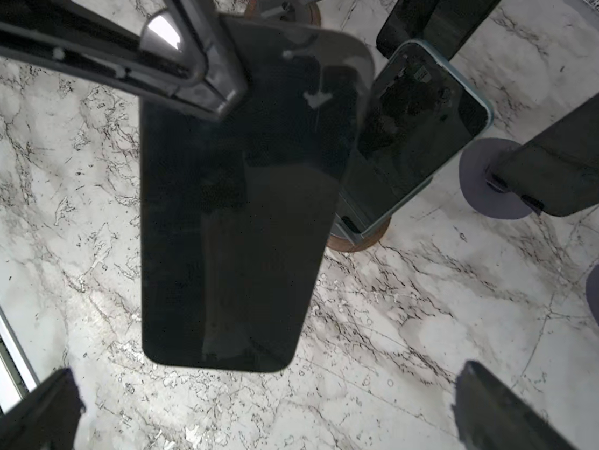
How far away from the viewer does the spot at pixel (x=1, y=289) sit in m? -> 0.356 meters.
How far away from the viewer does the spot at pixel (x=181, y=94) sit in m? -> 0.099 meters.
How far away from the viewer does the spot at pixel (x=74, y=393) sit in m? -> 0.092 meters.
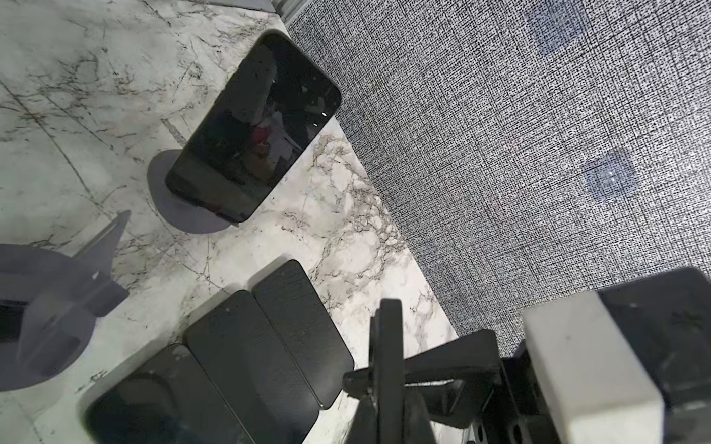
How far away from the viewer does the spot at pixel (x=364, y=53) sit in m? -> 0.596 meters.
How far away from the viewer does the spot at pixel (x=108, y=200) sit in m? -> 0.285 meters.
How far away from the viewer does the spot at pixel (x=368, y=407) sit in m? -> 0.087 meters.
